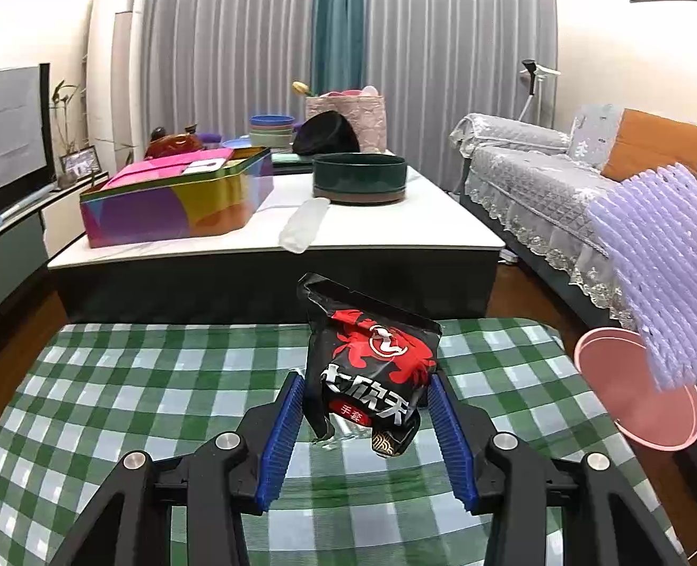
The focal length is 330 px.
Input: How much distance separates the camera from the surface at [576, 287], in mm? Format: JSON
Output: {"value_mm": 800}
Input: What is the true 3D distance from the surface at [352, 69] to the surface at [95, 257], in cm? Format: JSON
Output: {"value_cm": 193.7}
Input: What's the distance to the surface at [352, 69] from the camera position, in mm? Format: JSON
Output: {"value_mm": 1722}
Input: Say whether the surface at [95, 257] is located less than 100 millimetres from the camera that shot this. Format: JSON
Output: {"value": false}
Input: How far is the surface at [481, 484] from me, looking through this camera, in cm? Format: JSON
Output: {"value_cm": 6.0}
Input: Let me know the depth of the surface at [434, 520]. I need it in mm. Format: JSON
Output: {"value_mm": 175}
